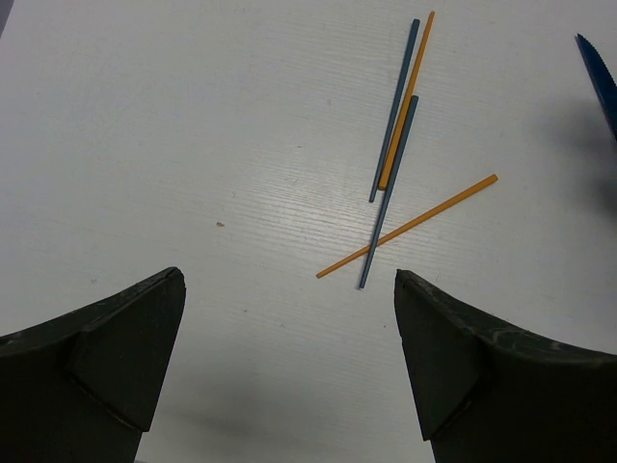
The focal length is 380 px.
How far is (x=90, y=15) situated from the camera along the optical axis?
0.363m

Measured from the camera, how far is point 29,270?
329 mm

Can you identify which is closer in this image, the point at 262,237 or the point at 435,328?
the point at 435,328

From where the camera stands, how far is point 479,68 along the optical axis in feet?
1.185

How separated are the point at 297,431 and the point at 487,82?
362 mm

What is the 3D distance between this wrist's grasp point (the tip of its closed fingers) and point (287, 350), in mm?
191

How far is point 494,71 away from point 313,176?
20.4 centimetres

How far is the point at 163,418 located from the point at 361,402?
166 mm

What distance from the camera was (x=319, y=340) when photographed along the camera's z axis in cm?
32.4

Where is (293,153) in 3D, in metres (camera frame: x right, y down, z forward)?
(-0.007, -0.074, 0.346)

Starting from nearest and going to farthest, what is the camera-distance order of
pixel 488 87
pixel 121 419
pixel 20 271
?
pixel 121 419
pixel 20 271
pixel 488 87

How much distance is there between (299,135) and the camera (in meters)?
0.349

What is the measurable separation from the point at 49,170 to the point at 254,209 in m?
0.192

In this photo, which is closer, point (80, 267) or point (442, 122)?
point (80, 267)

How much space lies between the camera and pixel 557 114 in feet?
1.170

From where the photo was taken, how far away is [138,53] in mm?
358

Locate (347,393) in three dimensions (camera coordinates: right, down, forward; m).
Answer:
(0.039, 0.133, 0.318)

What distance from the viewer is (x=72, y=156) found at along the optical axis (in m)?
0.344

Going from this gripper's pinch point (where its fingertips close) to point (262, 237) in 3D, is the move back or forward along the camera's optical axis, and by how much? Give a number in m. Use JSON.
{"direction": "forward", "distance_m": 0.186}

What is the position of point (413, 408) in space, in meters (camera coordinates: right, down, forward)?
(0.095, 0.146, 0.318)

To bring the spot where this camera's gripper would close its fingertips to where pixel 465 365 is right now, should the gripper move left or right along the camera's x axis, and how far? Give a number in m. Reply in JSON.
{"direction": "right", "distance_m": 0.042}

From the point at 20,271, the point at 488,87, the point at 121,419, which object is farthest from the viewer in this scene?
the point at 488,87

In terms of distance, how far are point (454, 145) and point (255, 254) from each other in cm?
20.9

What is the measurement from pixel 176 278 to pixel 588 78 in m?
0.427

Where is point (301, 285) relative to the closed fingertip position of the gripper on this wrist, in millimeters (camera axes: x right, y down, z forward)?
(5, 27, 181)

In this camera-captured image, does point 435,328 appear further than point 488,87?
No

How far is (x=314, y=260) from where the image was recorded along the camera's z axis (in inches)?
13.12
